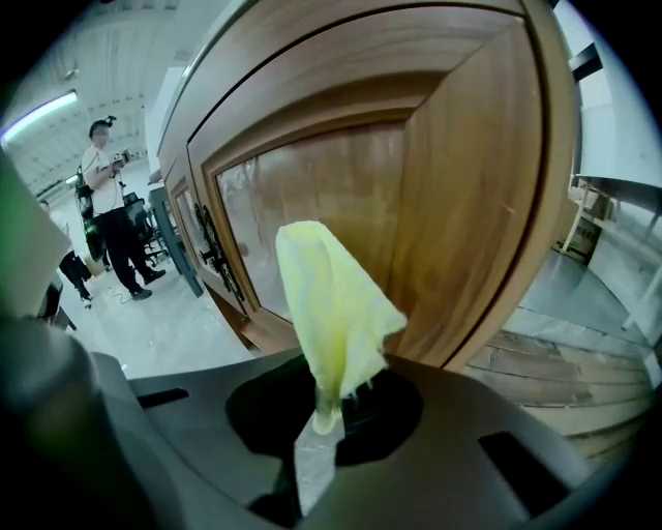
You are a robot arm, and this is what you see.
Query: Depth of the door panel at 352,197 from the viewer in inches?
Result: 2.8
Query: depth from camera for point 277,281
[inches]
Result: 5.9
Query: Which is closer to where the photo was taken from, point 237,359 or point 266,143?
Result: point 266,143
